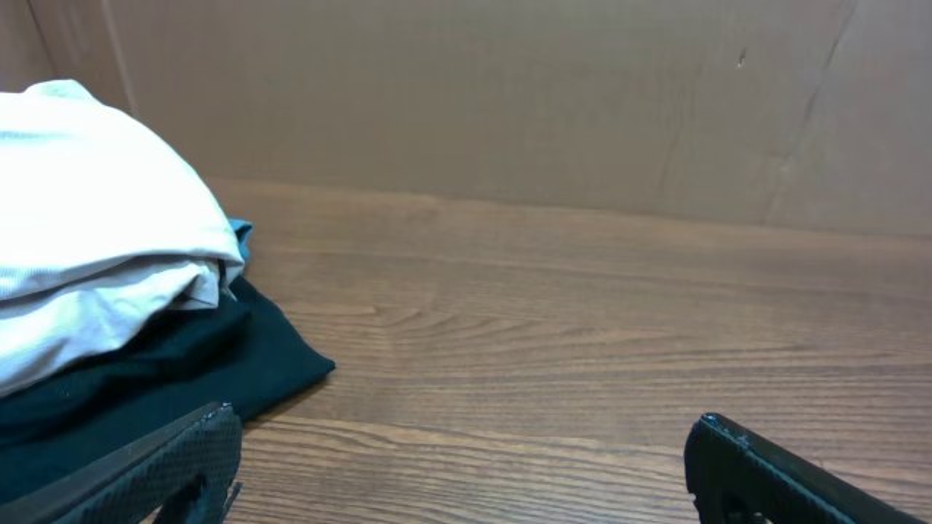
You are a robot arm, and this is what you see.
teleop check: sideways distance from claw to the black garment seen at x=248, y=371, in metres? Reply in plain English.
To line the gripper up with the black garment seen at x=248, y=371, it needs to move 0.134 metres left.
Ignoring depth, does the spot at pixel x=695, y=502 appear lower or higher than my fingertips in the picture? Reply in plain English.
In the picture, the spot at pixel x=695, y=502 appears lower than the fingertips.
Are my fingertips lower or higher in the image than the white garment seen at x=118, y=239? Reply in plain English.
The fingertips are lower in the image.
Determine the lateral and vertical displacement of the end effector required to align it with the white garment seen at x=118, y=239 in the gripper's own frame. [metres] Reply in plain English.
To line the gripper up with the white garment seen at x=118, y=239 in its own frame, it should move 0.179 metres left and 0.023 metres down.
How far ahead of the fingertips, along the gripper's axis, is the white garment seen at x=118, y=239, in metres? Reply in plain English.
Counting only the direction the gripper points, the white garment seen at x=118, y=239 is ahead of the jaw tips by 0.150 metres.
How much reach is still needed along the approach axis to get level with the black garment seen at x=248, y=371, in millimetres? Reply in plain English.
The approach-axis offset between the TCP and the black garment seen at x=248, y=371 is 159 millimetres.
